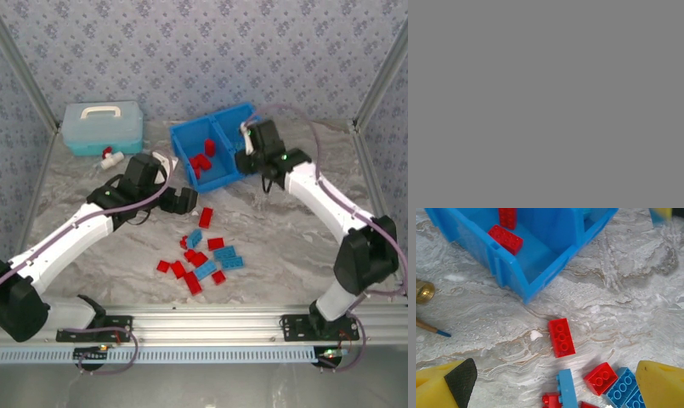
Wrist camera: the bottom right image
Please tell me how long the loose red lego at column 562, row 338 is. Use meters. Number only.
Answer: 0.064
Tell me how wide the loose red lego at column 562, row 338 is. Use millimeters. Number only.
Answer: 36
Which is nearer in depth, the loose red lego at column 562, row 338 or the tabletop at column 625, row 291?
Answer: loose red lego
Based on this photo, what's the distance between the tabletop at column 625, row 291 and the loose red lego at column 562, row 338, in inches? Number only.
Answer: 7.6
